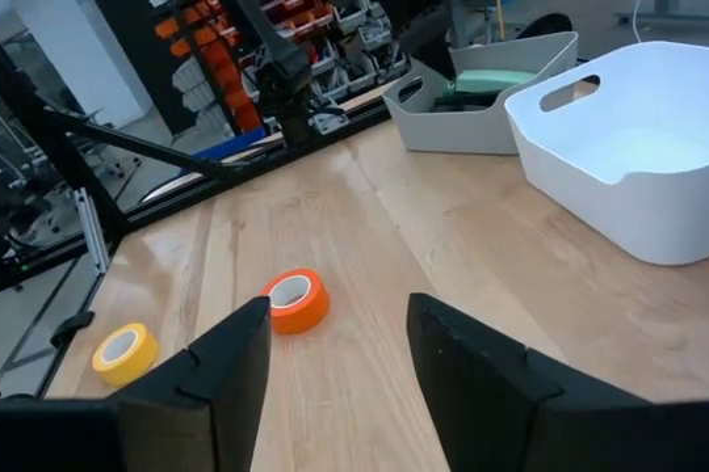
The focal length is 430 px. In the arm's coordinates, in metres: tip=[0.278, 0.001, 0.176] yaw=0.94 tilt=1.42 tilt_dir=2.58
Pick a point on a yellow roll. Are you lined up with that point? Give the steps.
Yellow roll: pixel (128, 352)
Where the gripper would land if lowered vertically: below the image
Offset right in the image ≈ -0.255 m
Offset up in the image ≈ 0.217 m
Image right, in the arm's axes = (cos(yaw), sin(yaw)) = (cos(0.94), sin(0.94)) = (0.590, 0.808)
Image up, in the arm's axes = (-sin(yaw), cos(yaw)) = (-0.808, 0.590)
Move = offset right · image right + offset up · image up = -0.255 · (0.590, 0.808) + 0.217 · (-0.808, 0.590) = (-0.326, -0.078) m
Target = tip + move = (0.278, 0.001) + (-0.326, -0.078) = (-0.048, -0.077) m
Length of the move = √((-0.326)² + (-0.078)²) = 0.335 m
Lined up (within 0.02 m)? 0.335 ≥ 0.02, so no
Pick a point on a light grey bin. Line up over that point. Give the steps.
Light grey bin: pixel (462, 131)
Where the gripper would land if lowered vertically: below the image
Offset right in the image ≈ 0.139 m
Offset up in the image ≈ 0.393 m
Image right, in the arm's axes = (cos(yaw), sin(yaw)) = (cos(0.94), sin(0.94)) = (0.590, 0.808)
Image up, in the arm's axes = (-sin(yaw), cos(yaw)) = (-0.808, 0.590)
Move = offset right · image right + offset up · image up = 0.139 · (0.590, 0.808) + 0.393 · (-0.808, 0.590) = (-0.236, 0.344) m
Target = tip + move = (0.278, 0.001) + (-0.236, 0.344) = (0.042, 0.345) m
Length of the move = √((-0.236)² + 0.344²) = 0.417 m
Lined up before moving (within 0.02 m)? 0.417 ≥ 0.02, so no
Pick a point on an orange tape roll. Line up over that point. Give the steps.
Orange tape roll: pixel (297, 293)
Where the gripper would land if lowered vertically: below the image
Offset right in the image ≈ -0.079 m
Offset up in the image ≈ 0.236 m
Image right, in the arm's axes = (cos(yaw), sin(yaw)) = (cos(0.94), sin(0.94)) = (0.590, 0.808)
Image up, in the arm's axes = (-sin(yaw), cos(yaw)) = (-0.808, 0.590)
Move = offset right · image right + offset up · image up = -0.079 · (0.590, 0.808) + 0.236 · (-0.808, 0.590) = (-0.237, 0.075) m
Target = tip + move = (0.278, 0.001) + (-0.237, 0.075) = (0.041, 0.076) m
Length of the move = √((-0.237)² + 0.075²) = 0.249 m
Lined up before moving (within 0.02 m)? 0.249 ≥ 0.02, so no
